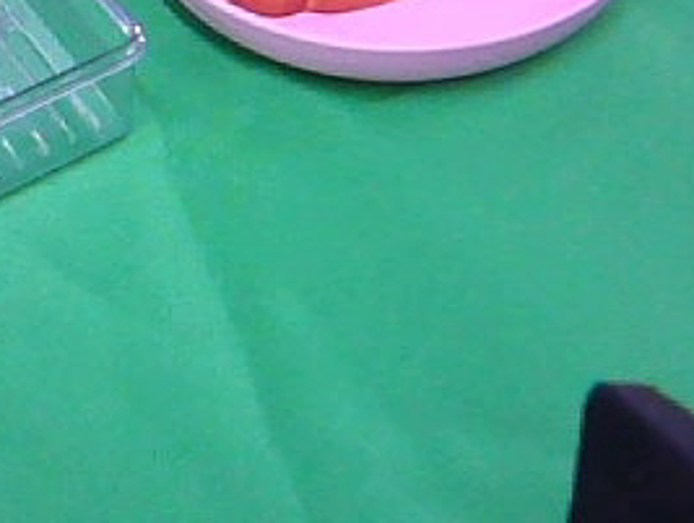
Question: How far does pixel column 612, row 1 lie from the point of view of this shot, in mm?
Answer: 522 mm

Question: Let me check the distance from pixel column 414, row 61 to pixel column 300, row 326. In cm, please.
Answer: 10.9 cm

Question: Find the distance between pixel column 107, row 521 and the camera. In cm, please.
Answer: 38.0 cm

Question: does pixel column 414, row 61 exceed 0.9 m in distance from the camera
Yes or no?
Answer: no

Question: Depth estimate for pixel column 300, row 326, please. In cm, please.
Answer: 42.3 cm

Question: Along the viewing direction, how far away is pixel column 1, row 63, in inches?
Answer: 18.8 in

